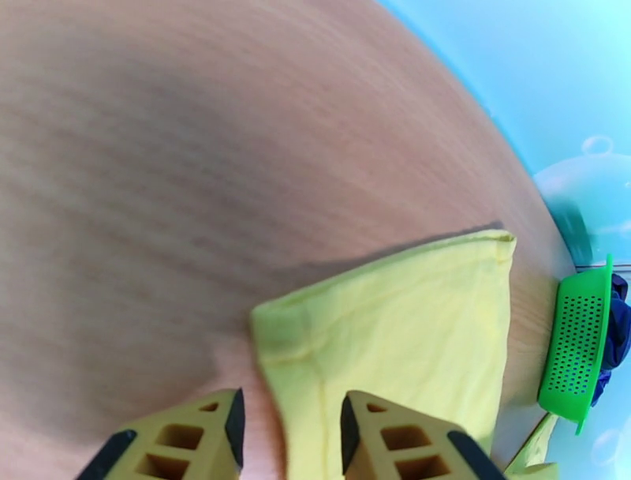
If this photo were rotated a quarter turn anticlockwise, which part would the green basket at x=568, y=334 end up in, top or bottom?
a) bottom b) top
b)
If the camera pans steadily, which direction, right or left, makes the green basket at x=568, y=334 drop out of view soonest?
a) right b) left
b)
